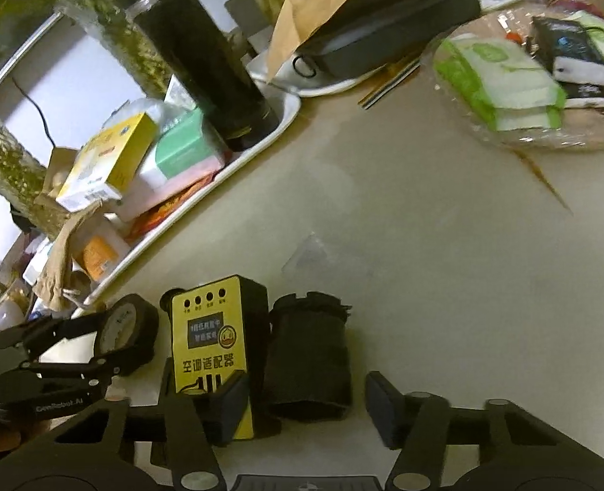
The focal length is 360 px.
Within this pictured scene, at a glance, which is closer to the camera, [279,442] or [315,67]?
[279,442]

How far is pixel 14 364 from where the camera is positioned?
19.5cm

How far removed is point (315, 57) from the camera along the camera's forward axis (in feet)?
1.065

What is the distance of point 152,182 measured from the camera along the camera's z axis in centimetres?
34.8

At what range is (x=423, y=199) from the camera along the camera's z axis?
229 millimetres

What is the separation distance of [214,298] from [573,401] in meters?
0.189

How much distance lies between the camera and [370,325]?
0.193 metres

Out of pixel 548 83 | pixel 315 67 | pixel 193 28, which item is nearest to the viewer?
pixel 548 83

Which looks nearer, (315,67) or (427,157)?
(427,157)

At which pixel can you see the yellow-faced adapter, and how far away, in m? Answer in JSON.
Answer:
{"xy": [211, 342], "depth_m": 0.182}

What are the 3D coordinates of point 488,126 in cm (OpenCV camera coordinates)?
(12.6, -8.6, 21.5)

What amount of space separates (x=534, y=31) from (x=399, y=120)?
0.500ft

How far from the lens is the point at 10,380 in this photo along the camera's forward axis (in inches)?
7.00

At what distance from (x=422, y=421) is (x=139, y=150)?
1.180 feet

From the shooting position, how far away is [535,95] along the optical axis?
182mm

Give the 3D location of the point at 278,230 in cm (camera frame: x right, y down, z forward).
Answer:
(-1.8, -1.2, 27.7)

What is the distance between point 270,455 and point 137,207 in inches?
11.60

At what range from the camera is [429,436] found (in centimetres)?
6.7
